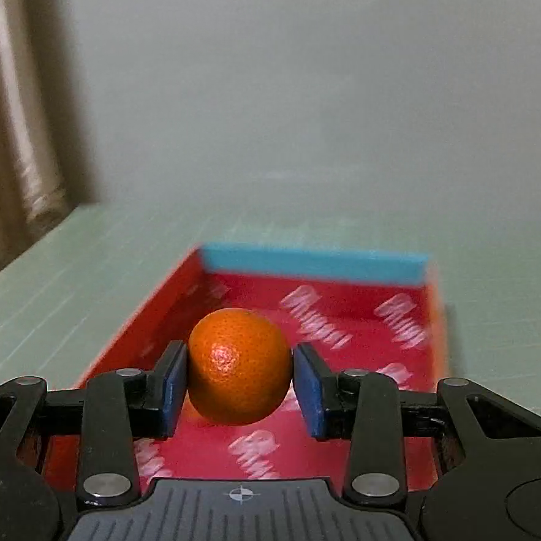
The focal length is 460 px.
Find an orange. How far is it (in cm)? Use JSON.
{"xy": [240, 362], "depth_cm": 13.0}
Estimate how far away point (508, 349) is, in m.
0.27
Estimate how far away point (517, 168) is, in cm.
43.8
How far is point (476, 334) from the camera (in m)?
0.29
